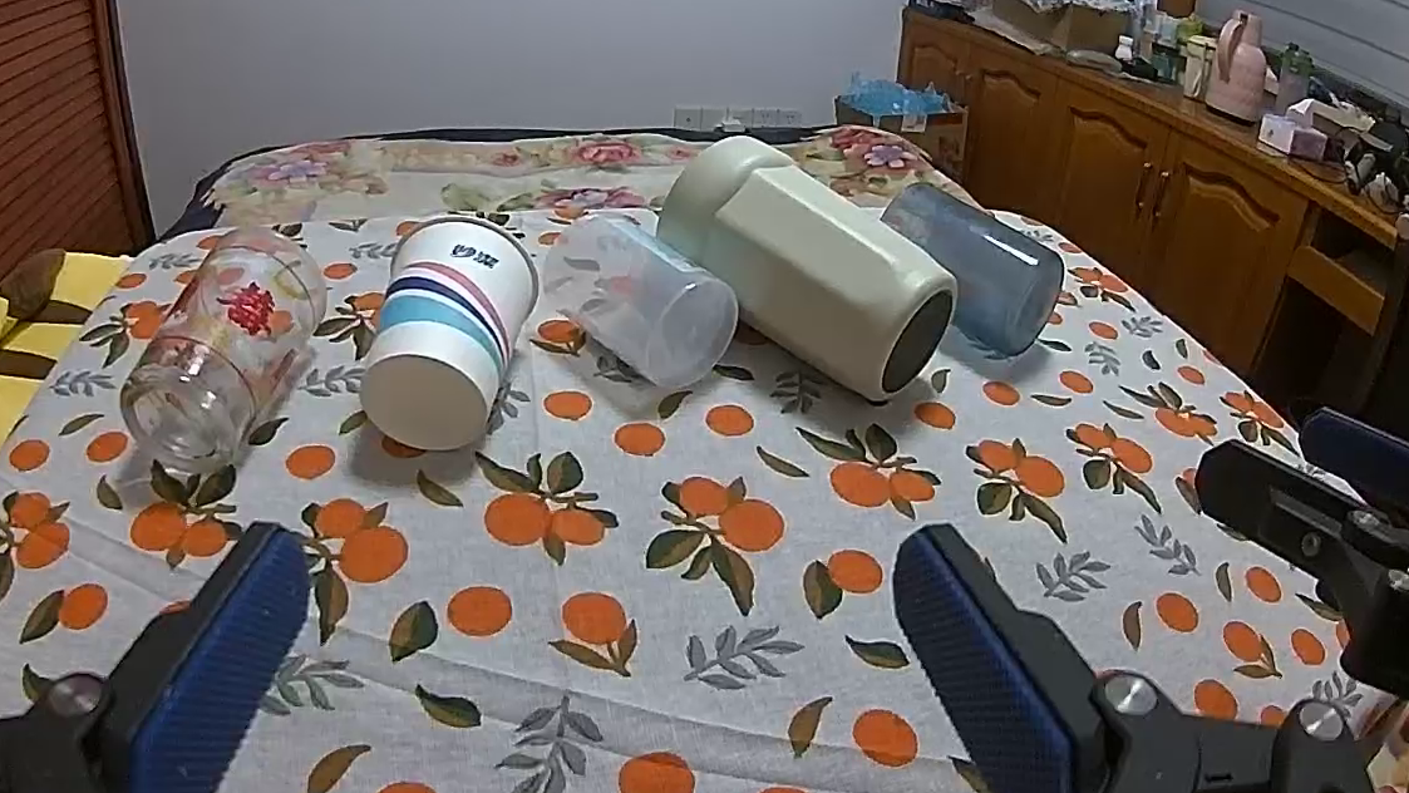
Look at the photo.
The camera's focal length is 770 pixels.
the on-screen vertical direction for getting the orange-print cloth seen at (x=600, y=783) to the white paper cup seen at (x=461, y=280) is up
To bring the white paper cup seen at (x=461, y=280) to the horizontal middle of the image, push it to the right.
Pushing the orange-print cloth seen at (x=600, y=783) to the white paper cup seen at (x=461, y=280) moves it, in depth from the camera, farther
